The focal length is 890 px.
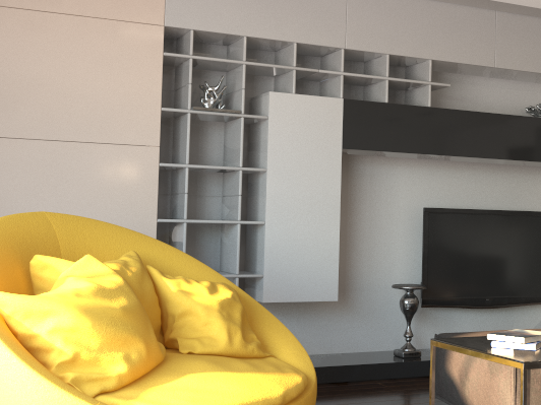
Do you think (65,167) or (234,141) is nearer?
(65,167)

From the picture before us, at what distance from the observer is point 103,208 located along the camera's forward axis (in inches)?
204

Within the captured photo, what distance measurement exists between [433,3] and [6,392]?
403 centimetres

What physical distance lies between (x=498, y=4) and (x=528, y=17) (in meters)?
0.38

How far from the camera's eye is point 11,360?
9.37 feet

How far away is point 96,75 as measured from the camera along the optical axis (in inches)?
204

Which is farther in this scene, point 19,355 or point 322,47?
point 322,47

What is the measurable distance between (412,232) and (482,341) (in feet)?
9.98

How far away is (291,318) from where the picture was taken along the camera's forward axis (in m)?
5.94

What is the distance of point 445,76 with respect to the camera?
6.34 metres

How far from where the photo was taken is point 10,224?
11.8ft

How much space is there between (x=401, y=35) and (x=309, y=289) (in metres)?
1.77

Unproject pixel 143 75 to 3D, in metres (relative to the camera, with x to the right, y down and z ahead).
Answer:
(-0.71, -0.72, 5.26)

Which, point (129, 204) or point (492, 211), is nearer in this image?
point (129, 204)

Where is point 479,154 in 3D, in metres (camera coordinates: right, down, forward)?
(1.42, -0.33, 5.99)

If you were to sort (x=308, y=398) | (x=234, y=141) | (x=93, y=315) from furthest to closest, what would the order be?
(x=234, y=141) → (x=308, y=398) → (x=93, y=315)

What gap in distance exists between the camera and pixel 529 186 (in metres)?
6.58

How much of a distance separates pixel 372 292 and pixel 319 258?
2.37ft

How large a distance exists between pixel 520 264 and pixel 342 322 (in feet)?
4.65

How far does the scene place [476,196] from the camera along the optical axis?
6.42 m

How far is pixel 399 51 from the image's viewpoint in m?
5.79

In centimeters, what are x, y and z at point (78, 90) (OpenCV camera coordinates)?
(-103, -62, 514)

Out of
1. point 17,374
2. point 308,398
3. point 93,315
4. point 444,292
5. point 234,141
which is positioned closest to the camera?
point 17,374
